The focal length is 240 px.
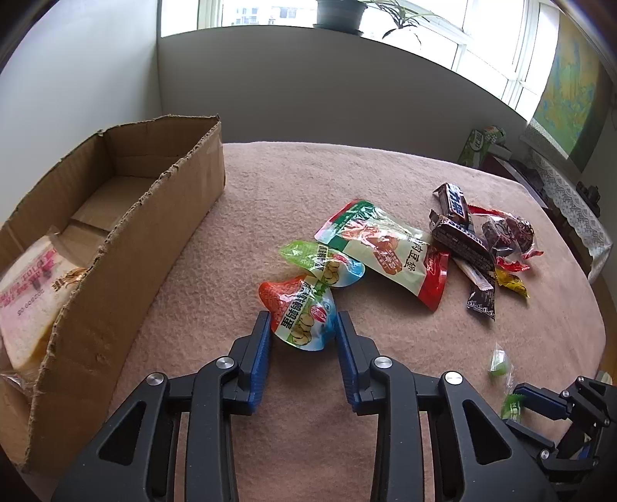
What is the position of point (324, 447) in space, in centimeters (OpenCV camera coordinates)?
(1.0, 8.9, 8.5)

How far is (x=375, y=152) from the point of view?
28.1cm

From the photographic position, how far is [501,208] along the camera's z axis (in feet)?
0.85

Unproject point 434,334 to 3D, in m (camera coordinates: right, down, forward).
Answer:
(0.083, 0.050, 0.129)

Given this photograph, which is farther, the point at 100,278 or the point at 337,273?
the point at 337,273

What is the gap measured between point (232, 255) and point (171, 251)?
4.1 cm

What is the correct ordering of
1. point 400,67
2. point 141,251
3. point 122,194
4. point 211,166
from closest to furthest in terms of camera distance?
point 141,251 < point 211,166 < point 122,194 < point 400,67

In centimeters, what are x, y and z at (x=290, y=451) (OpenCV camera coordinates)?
(-0.6, 9.0, 8.2)

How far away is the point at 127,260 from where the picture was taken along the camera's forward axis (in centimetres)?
8.5

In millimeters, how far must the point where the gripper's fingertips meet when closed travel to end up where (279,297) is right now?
25

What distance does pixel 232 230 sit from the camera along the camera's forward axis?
0.17 metres

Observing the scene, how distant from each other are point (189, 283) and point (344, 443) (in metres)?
0.12

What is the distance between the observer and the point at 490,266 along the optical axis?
157 millimetres

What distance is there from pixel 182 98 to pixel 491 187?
757 mm

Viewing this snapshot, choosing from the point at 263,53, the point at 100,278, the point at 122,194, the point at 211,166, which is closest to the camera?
the point at 100,278

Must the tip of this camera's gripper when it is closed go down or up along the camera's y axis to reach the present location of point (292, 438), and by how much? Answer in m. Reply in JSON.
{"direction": "down", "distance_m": 0.049}

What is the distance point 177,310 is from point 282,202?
11.7cm

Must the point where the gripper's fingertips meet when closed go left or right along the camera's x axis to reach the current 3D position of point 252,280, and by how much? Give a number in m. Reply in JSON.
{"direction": "left", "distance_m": 0.031}

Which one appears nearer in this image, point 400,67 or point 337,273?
point 337,273

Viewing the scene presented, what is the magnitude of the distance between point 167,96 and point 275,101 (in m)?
0.32

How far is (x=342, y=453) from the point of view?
83mm

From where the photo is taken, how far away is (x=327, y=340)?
0.361ft

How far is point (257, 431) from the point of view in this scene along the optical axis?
87mm

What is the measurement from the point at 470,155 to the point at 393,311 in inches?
37.92

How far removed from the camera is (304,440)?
86 millimetres

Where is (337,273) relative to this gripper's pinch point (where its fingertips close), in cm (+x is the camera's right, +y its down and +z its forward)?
(1.9, -2.6, 0.0)
